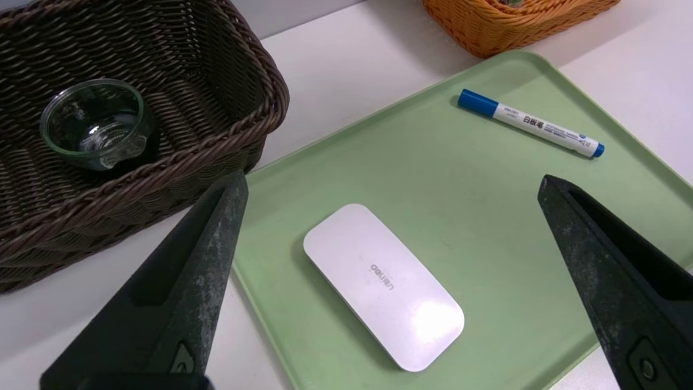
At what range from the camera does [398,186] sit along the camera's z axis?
1.164 feet

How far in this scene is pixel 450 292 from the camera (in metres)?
0.307

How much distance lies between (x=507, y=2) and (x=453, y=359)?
0.395 m

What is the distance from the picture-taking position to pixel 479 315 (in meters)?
0.298

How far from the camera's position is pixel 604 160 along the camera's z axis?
14.36 inches

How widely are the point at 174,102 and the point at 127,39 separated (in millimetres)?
65

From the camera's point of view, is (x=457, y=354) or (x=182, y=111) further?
(x=182, y=111)

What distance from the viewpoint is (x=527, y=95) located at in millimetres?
404

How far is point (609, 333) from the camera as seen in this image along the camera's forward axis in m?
0.085

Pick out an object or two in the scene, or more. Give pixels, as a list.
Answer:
- glass jar [93,123]

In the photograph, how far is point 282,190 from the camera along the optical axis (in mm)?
354

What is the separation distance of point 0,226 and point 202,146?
0.203 metres

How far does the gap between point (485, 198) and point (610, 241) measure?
268 mm

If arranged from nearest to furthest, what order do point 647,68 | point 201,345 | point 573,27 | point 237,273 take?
point 201,345 < point 237,273 < point 647,68 < point 573,27

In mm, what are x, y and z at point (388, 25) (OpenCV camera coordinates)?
(50, -200, 463)

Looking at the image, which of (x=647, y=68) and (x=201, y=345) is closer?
(x=201, y=345)

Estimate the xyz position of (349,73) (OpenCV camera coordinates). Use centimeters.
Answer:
(0.3, -13.1, 42.7)

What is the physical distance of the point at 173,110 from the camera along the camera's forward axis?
386 millimetres
